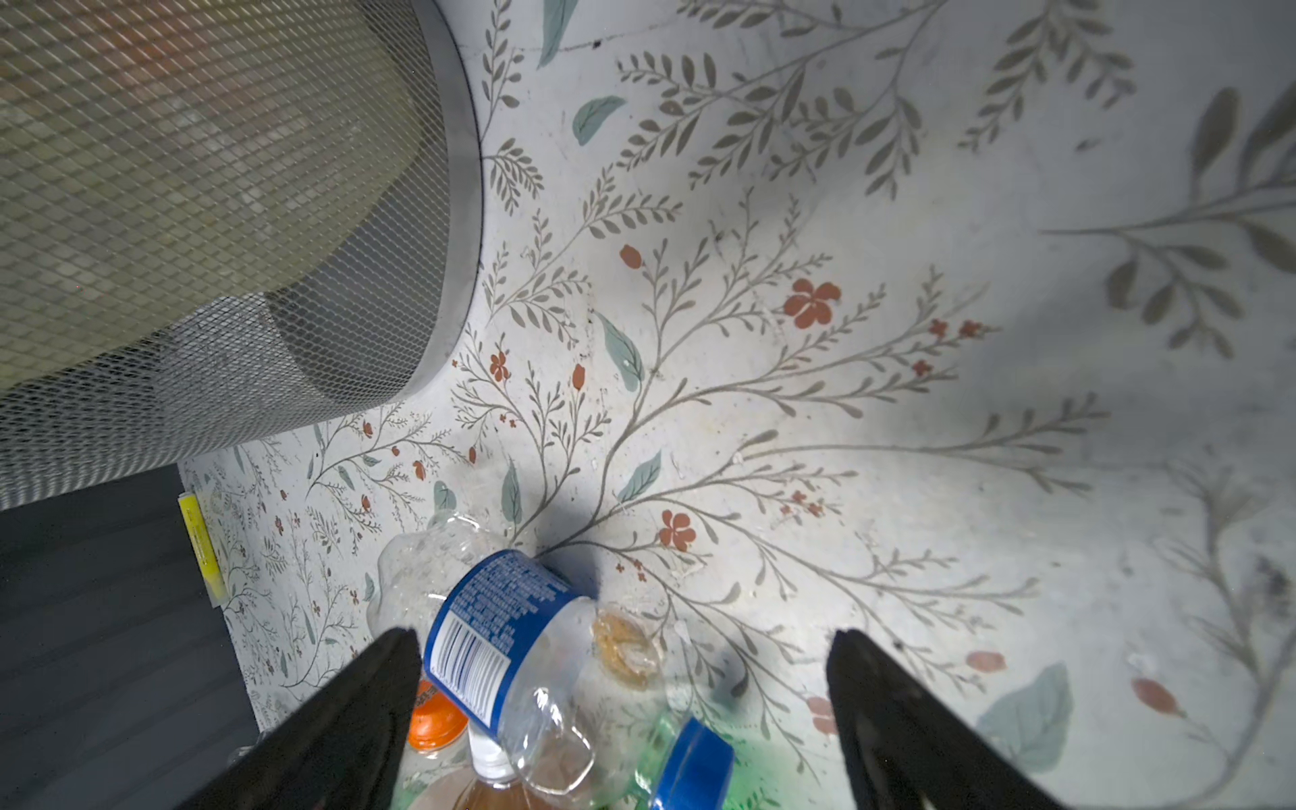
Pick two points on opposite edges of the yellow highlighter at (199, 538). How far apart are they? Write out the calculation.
Actual span: about 13.2 cm
Edges: (184, 492), (221, 604)
Apparent span = sqrt((221 - 184)^2 + (604 - 492)^2) = 118 px
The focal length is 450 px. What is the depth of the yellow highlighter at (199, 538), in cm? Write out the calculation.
Depth = focal length * actual span / apparent span = 450 * 13.2 / 118 = 50.3 cm
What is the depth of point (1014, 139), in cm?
10.3
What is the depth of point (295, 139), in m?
0.146
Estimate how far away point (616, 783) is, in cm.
15.3
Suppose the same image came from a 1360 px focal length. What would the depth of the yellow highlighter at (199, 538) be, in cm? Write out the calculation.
Depth = focal length * actual span / apparent span = 1360 * 13.2 / 118 = 152.1 cm
